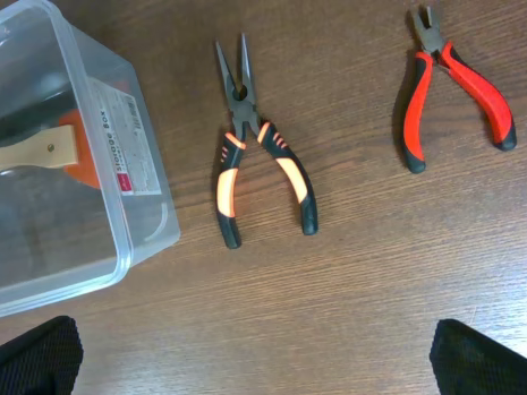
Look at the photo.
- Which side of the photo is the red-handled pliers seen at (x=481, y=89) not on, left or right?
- Left
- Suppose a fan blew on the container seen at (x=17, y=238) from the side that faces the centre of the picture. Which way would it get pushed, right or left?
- Left
